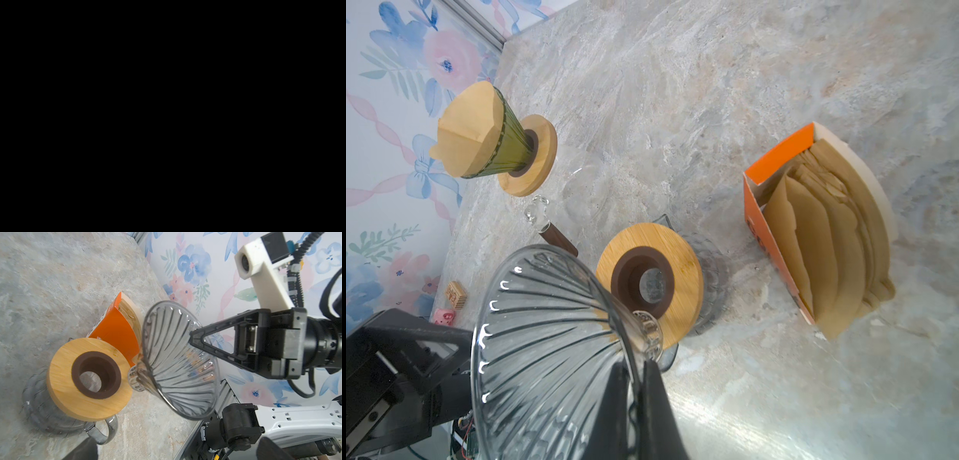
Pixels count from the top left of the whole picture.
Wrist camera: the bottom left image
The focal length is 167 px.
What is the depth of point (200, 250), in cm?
67.0
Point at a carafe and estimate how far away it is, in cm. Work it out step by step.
Position in the image: (48, 411)
Endpoints: (26, 386), (106, 442)
Apparent span = √((106 - 26)² + (442 - 386)²) = 98 px
Actual span ≈ 12.7 cm
Distance from the camera = focal length × actual span / apparent span = 167 × 12.7 / 98 = 21.6 cm
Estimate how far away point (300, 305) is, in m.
0.206
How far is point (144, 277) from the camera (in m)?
0.641
